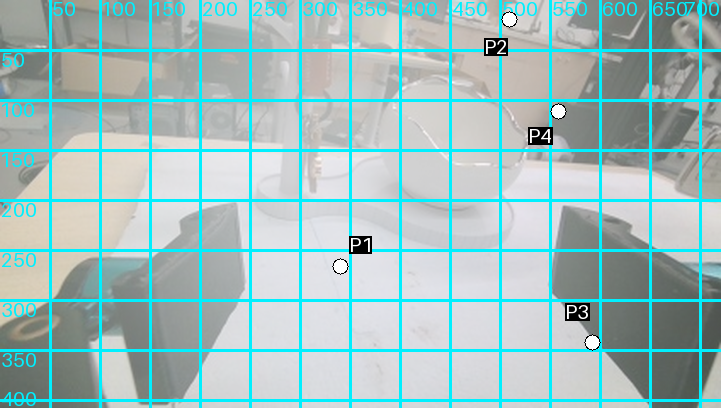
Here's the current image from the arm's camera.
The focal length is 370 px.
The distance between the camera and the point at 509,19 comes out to 328.9 cm.
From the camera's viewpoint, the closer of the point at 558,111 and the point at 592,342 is the point at 592,342.
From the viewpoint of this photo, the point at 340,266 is 26.5 cm away.
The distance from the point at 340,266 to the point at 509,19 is 371.9 cm.
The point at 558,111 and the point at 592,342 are 339.7 cm apart.
